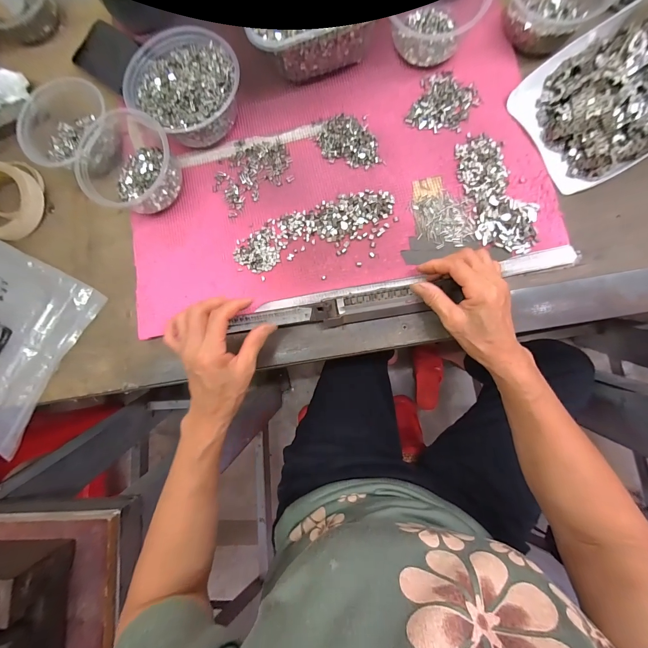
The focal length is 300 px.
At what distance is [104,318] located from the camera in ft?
1.30

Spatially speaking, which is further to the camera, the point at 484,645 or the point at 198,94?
the point at 198,94

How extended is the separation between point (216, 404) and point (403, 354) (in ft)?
2.65

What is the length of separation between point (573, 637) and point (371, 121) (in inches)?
20.11

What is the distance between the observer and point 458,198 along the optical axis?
364 mm

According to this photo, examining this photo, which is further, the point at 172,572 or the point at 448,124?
the point at 448,124

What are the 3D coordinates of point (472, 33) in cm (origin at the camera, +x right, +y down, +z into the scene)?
(18.8, -36.6, 38.1)

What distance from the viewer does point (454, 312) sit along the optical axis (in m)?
0.31

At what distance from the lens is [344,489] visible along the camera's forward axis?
0.42m

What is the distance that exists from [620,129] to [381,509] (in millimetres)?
516

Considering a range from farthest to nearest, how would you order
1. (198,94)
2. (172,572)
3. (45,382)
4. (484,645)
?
(45,382) > (198,94) > (172,572) > (484,645)

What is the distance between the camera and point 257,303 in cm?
37.3

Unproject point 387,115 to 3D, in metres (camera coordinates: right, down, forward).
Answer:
(0.082, -0.267, 0.387)

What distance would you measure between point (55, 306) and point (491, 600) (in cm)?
56.0

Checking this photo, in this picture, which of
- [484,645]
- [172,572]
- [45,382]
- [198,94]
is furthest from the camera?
[45,382]

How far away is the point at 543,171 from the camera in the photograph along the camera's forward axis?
14.16 inches

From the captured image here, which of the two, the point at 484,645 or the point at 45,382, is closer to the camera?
the point at 484,645

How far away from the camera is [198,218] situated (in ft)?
1.29

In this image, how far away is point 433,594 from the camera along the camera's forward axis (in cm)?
22.2

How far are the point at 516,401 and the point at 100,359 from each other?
49.5 cm

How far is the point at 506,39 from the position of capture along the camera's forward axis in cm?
38.2

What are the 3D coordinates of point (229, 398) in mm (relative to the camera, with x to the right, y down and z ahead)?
(-100, 78, 317)

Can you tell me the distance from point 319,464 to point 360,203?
402 mm
